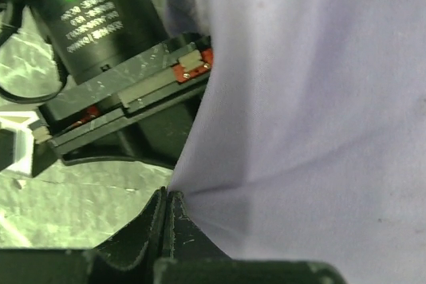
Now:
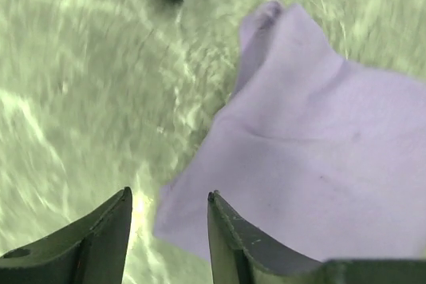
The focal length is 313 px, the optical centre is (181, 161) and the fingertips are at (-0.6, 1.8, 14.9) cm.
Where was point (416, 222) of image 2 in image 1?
out of view
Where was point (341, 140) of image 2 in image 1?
[393, 126]
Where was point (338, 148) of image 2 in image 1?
[393, 144]
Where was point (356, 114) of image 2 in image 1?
[406, 65]
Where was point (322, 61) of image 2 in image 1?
[307, 10]
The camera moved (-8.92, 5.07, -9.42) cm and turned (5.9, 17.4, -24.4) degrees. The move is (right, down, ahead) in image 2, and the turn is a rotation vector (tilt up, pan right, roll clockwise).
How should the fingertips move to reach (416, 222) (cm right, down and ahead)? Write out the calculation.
Same point in image 1: out of view, so can't triangulate
Depth ≈ 25.6 cm
Right of the camera ≈ 19.5 cm
Down from the camera ≈ 5.0 cm
From the fingertips = (right, down, depth) - fingertips = (19.5, 5.0, 25.6) - (-0.6, 1.8, 14.9) = (20.1, 3.2, 10.7) cm
Would the fingertips close on that exact spot? no
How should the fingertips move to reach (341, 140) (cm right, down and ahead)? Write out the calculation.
Same point in image 1: (393, 126)
Lens distortion: small
With the camera's turn undone = (393, 126) rotated by (-5.9, -17.4, 24.4) degrees = (268, 221)
Shift in y = 221 - 140 = 81 px
Pixels from centre = 221 - 161 = 60 px
Depth = (focal length · move down - pixels from centre · move ahead) / shift = (313 · 5.07 - 60 · (-9.42)) / 81 = (1586.91 - (-565.2)) / 81 = 2152.11 / 81 = 26.6 cm
Right of the camera = (x - centre x) · depth / focal length = (341 - 181) · 26.6 / 313 = 13.6 cm
Down from the camera = (y - centre y) · depth / focal length = (140 - 161) · 26.6 / 313 = -1.8 cm
From the fingertips = (right, down, depth) - fingertips = (13.6, -1.8, 26.6) - (-0.6, 1.8, 14.9) = (14.2, -3.6, 11.7) cm
Would the fingertips close on that exact spot? no
